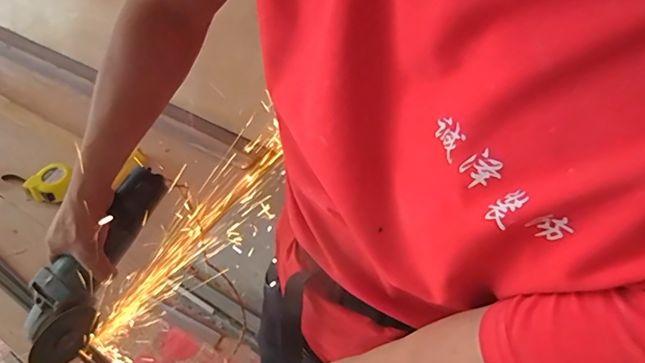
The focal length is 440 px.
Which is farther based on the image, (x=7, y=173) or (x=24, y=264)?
(x=7, y=173)

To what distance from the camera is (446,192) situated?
23.9cm

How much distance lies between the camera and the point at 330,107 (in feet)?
0.914

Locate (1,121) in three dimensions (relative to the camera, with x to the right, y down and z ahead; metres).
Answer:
(-0.660, -0.125, 0.820)

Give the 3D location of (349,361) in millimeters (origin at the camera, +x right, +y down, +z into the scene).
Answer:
(19, 140, 343)

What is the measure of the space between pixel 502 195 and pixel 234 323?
139.9 cm

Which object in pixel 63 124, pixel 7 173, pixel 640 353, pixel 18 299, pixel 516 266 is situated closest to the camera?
pixel 640 353

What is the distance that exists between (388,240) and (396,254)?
0.036 feet

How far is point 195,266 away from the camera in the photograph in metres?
0.659

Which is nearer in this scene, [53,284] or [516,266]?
[516,266]

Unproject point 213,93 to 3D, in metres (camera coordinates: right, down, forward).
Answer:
(-0.202, -0.159, 0.795)

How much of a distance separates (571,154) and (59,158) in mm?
818

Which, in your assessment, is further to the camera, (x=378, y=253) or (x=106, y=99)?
(x=106, y=99)

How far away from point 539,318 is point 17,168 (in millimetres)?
843

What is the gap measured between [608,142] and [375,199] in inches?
4.80

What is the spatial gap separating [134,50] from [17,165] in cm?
51.8

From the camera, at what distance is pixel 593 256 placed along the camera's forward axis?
0.647 feet

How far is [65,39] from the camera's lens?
3.231 feet

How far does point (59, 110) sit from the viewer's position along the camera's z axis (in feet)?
2.812

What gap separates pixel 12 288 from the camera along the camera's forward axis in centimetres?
56.7

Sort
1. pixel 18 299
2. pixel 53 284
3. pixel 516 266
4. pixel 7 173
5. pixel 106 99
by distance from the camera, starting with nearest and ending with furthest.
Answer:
pixel 516 266, pixel 106 99, pixel 53 284, pixel 18 299, pixel 7 173

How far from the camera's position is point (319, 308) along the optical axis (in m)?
0.424

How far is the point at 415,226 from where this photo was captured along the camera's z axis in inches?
10.28
